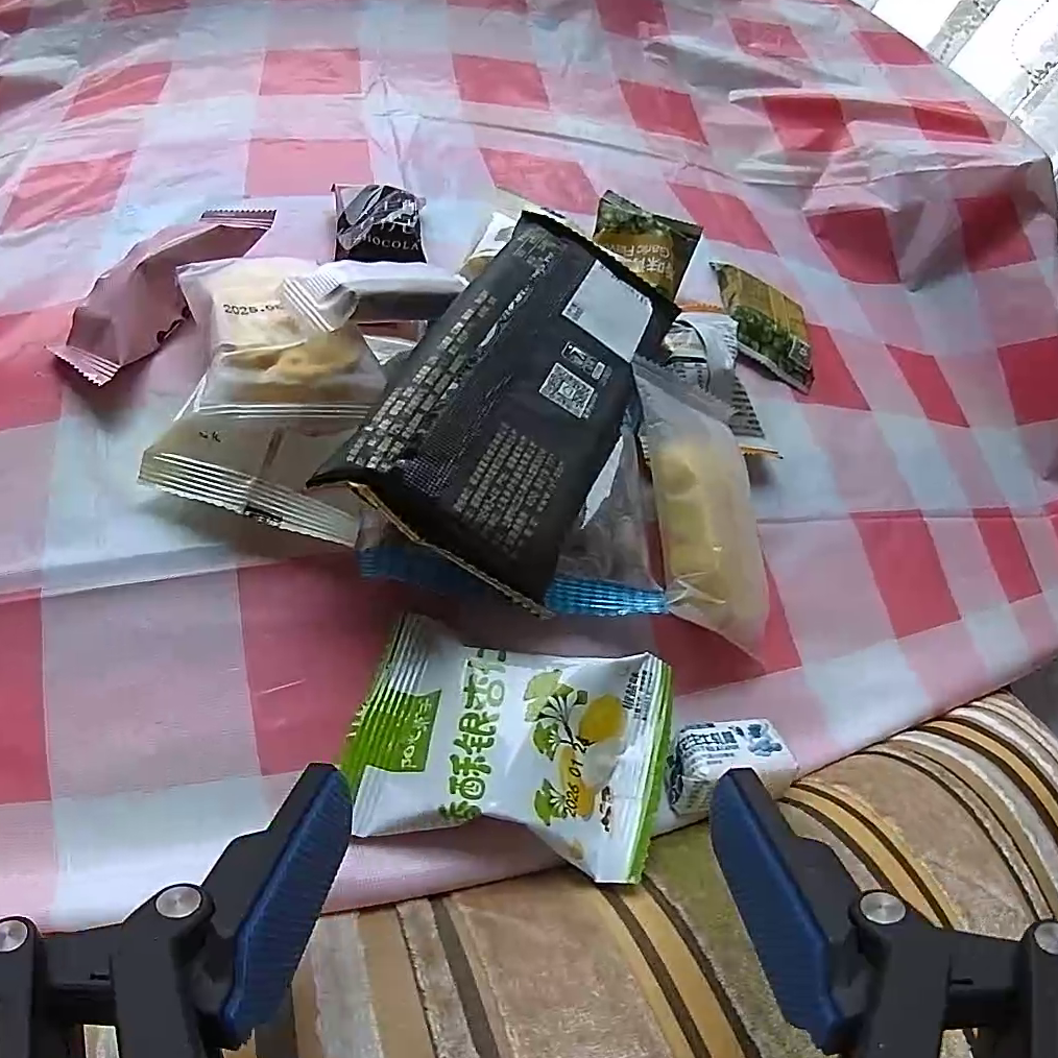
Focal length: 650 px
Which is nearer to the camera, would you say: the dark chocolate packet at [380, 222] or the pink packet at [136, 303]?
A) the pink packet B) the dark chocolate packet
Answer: A)
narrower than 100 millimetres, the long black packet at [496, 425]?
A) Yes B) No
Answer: A)
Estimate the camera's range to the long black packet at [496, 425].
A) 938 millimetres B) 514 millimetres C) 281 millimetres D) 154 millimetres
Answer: D)
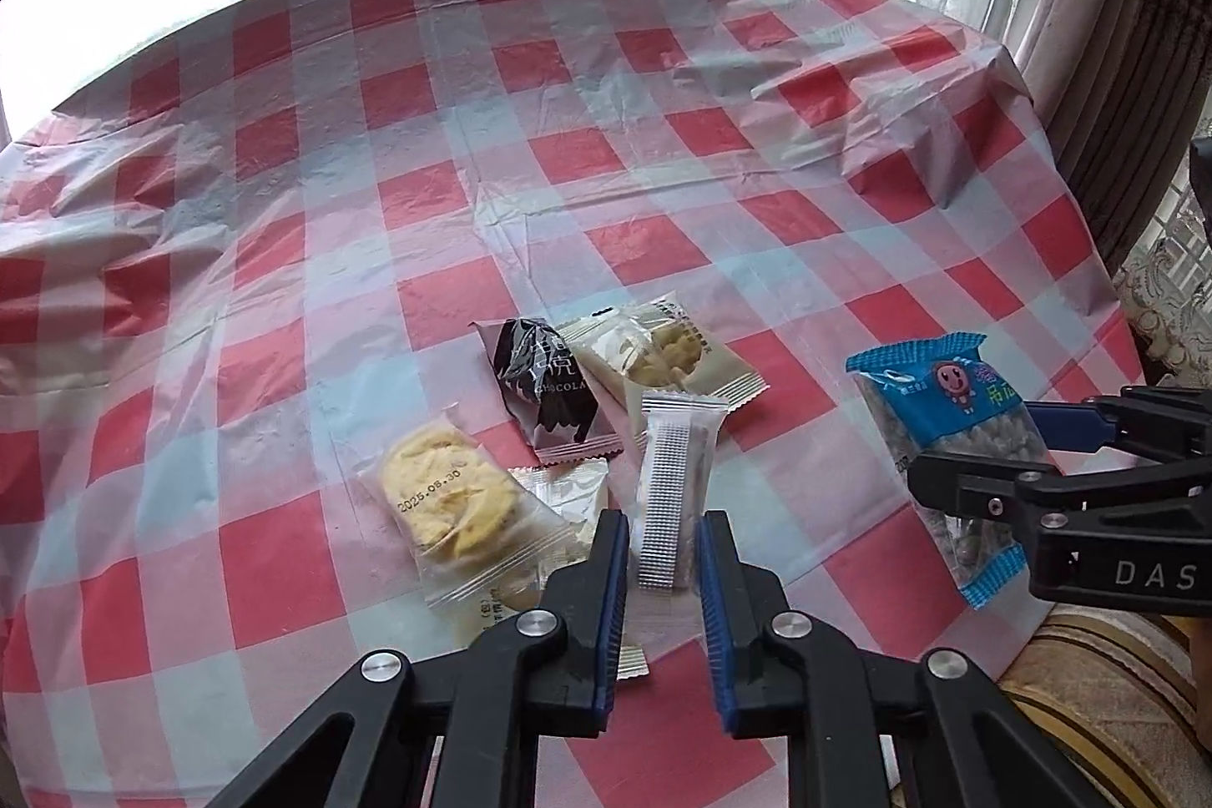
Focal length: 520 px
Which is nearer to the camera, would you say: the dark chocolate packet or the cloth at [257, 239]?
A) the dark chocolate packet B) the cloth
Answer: A)
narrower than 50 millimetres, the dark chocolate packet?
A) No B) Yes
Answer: B)
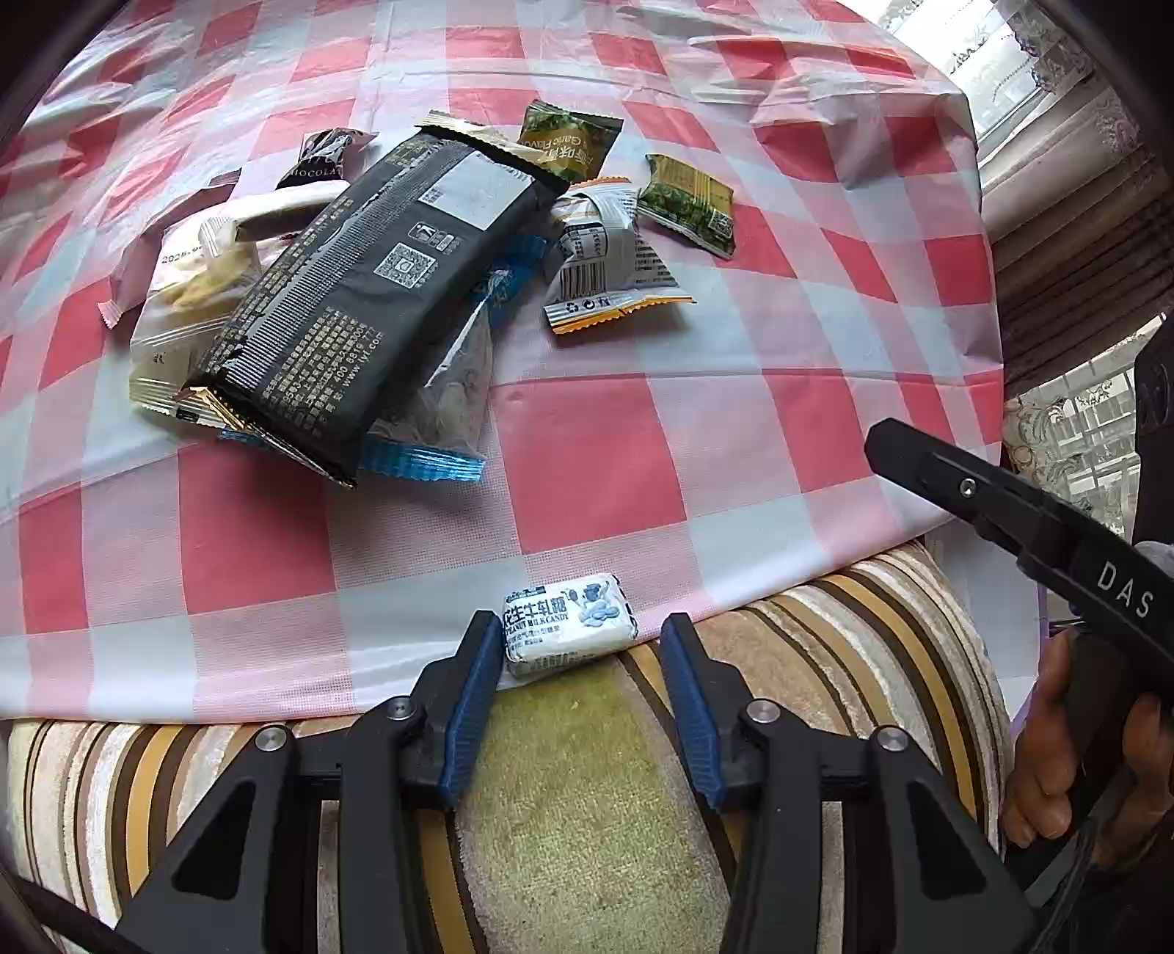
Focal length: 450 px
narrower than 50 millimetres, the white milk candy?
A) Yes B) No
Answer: A)
